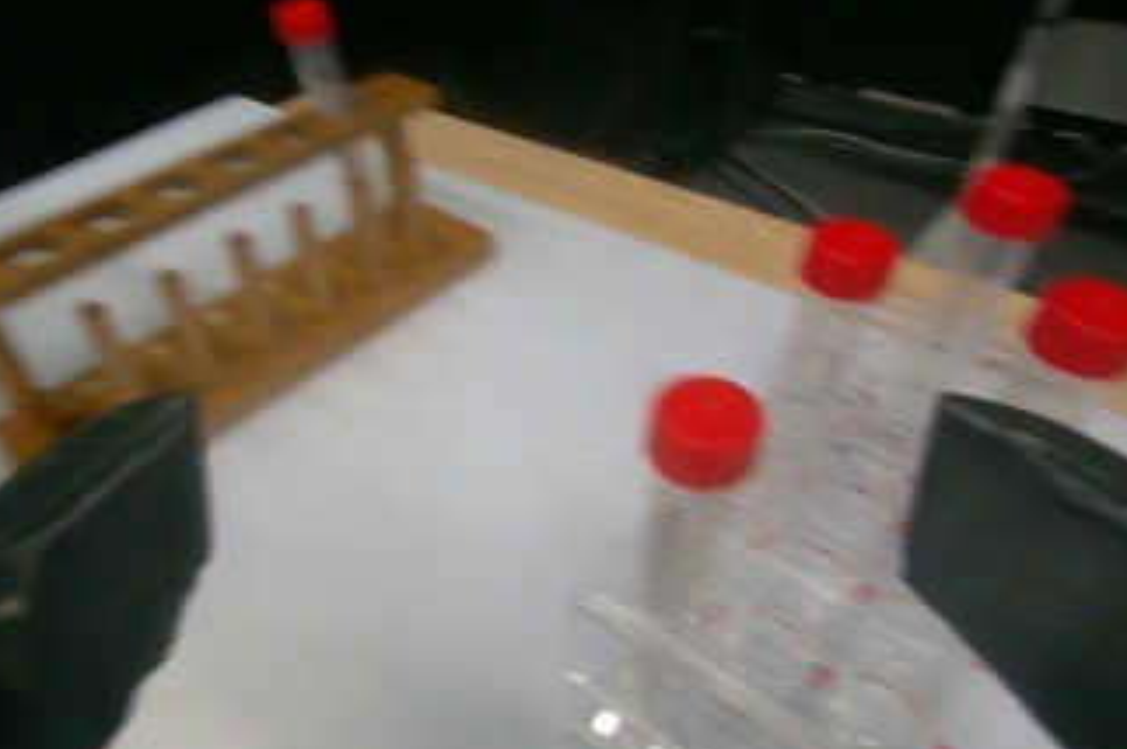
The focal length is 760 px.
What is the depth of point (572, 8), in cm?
142.2
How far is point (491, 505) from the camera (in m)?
0.284
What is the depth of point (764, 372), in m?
0.329
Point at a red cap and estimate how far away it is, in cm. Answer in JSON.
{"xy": [1093, 323], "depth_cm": 14.8}
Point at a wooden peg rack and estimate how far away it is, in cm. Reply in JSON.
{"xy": [239, 344], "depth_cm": 33.8}
